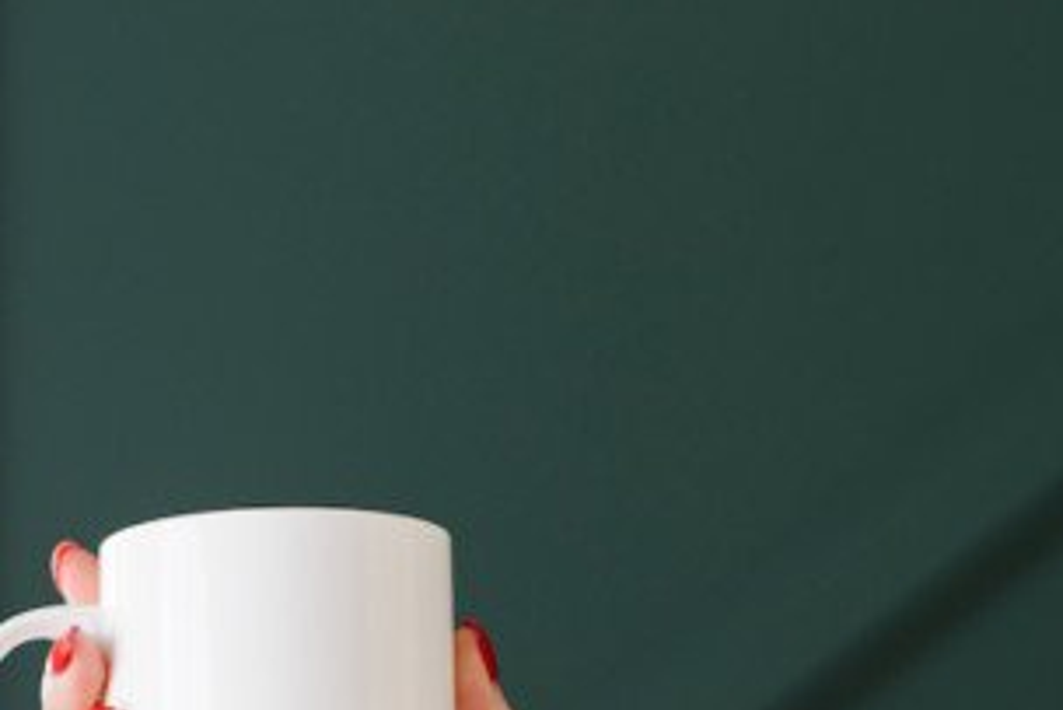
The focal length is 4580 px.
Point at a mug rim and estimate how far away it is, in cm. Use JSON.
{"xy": [270, 515], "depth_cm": 102.1}
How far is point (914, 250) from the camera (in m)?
1.41
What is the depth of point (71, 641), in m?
1.05
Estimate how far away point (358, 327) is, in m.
1.41
